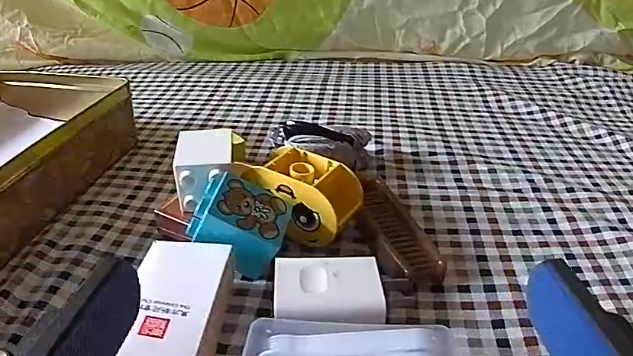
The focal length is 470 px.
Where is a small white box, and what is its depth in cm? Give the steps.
Pixel: (327, 288)
Opposite edges: (273, 288), (383, 290)
Span in the image = √((383 - 273)² + (290 - 288)²) = 110 px
Real span ≈ 4.7 cm
Depth = focal length × real span / span in the image = 470 × 4.7 / 110 = 20.1 cm
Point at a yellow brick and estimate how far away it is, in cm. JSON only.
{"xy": [320, 189], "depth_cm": 23.4}
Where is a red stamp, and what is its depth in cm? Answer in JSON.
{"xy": [153, 328], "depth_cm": 15.8}
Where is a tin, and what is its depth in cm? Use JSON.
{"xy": [22, 204], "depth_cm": 23.0}
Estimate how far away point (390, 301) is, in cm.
21.1
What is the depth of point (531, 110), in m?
0.431
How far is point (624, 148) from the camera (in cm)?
35.8
